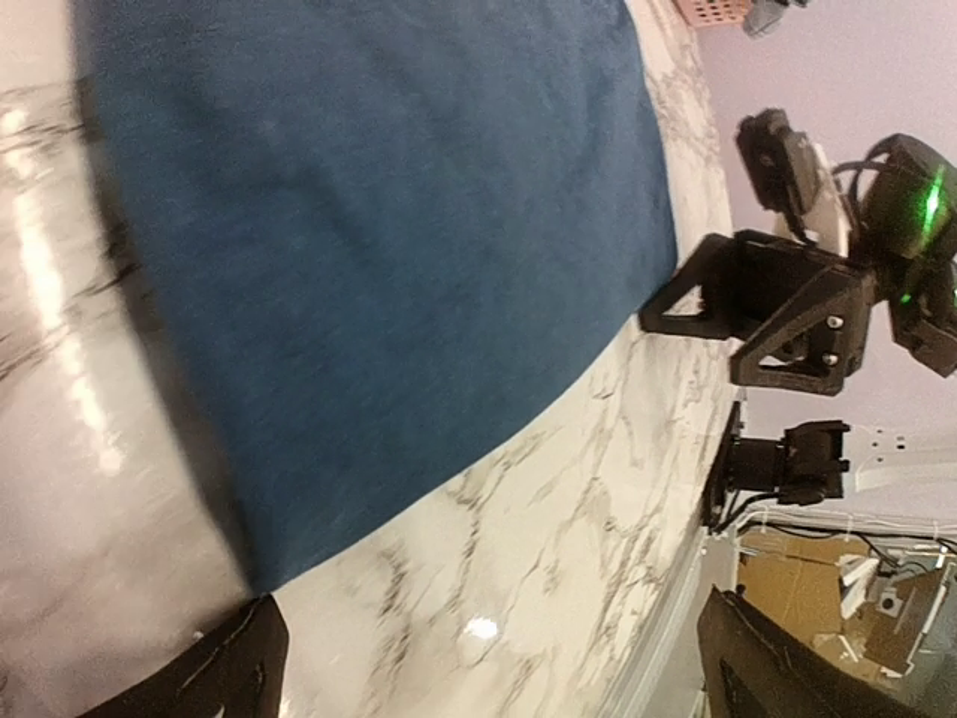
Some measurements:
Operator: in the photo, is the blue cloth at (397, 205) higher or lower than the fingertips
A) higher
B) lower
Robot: A
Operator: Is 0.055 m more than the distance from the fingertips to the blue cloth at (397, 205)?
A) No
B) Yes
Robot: A
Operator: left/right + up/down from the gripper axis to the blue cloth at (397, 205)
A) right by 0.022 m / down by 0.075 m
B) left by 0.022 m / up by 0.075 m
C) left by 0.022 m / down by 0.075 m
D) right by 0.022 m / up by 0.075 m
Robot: B
